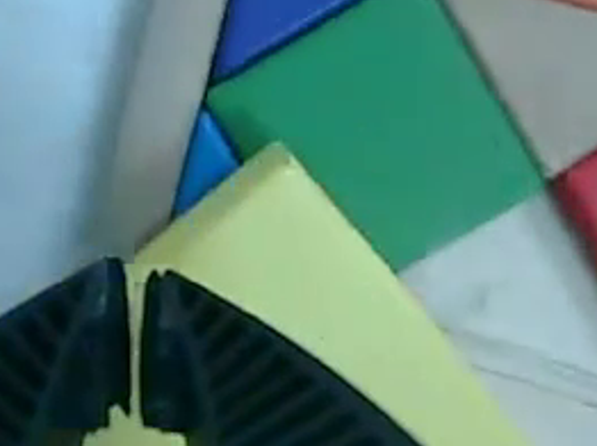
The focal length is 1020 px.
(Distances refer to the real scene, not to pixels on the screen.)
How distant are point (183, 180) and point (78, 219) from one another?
2.1 cm

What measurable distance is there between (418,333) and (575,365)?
1.19 inches

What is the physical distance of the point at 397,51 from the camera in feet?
0.499

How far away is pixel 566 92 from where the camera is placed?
0.156 meters

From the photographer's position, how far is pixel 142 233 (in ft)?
0.509

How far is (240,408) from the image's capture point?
0.104 meters

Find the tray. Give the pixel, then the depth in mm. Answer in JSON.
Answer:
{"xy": [199, 1], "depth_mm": 149}

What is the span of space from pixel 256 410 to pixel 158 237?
0.056 meters

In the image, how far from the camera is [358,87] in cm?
15.3

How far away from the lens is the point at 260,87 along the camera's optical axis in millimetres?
152

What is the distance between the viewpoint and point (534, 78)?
0.509ft

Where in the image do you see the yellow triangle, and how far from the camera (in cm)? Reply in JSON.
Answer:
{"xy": [320, 319], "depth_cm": 15.4}

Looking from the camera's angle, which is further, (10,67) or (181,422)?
(10,67)

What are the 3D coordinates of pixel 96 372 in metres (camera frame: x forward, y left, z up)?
(0.118, 0.023, -0.017)

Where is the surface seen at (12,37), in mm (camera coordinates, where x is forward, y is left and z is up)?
(157, 45, 29)

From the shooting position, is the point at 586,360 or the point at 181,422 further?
the point at 586,360

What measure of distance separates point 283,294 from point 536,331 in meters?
0.043

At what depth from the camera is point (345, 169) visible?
15.5 cm
